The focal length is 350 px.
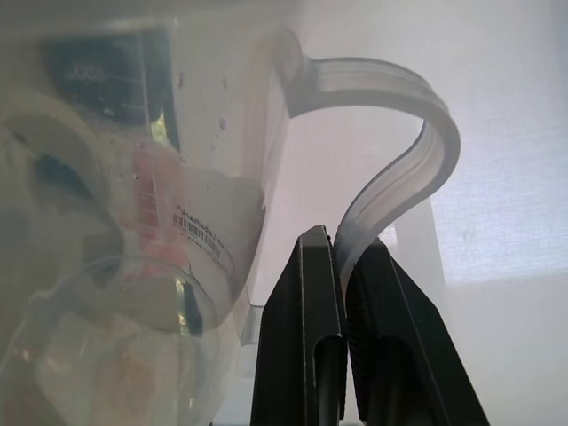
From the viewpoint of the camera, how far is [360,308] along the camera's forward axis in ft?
0.224

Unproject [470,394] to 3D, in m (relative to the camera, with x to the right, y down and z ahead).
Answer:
(0.032, 0.031, 0.058)

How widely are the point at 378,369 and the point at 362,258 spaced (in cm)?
2.2

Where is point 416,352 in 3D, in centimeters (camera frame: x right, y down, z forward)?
(2.3, 2.4, 6.0)

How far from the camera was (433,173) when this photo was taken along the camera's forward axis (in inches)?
3.03

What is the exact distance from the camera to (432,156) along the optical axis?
3.03 inches

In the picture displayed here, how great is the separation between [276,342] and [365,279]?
0.072 ft

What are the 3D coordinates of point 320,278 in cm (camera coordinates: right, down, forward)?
(0.8, 1.3, 7.1)

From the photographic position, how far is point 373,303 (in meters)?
0.066

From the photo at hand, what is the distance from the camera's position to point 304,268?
0.242 ft

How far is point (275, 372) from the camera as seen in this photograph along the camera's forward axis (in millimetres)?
59

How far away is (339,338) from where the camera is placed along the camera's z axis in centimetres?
6.2

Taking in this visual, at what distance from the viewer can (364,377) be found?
0.071 m

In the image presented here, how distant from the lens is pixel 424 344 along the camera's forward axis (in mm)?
61
